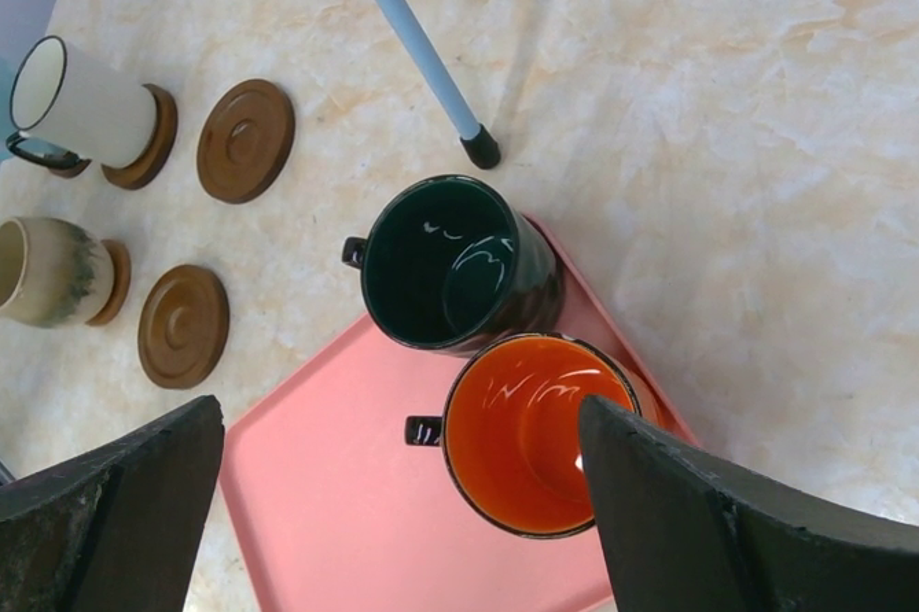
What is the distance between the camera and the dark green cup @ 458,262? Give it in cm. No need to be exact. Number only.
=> 37
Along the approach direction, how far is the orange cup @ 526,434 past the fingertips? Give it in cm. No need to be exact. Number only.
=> 8
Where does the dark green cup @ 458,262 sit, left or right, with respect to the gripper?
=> right
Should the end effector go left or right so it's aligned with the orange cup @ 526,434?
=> right
